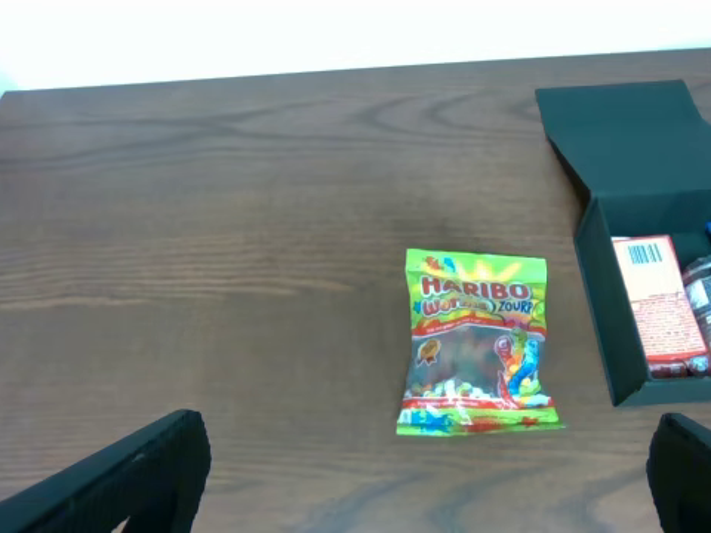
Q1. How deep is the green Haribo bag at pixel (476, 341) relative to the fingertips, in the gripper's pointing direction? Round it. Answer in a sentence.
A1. In the gripper's forward direction, the gap from the tips to the green Haribo bag at pixel (476, 341) measures 0.29 metres.

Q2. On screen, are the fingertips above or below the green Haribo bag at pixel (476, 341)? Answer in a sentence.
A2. In the picture, the fingertips are below the green Haribo bag at pixel (476, 341).

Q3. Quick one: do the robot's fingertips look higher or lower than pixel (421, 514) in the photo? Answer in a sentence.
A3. In the photo, the robot's fingertips appear higher than pixel (421, 514).

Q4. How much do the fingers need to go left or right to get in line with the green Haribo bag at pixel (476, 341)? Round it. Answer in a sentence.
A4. To line the gripper up with the green Haribo bag at pixel (476, 341), it needs to move 0.05 metres to the right.

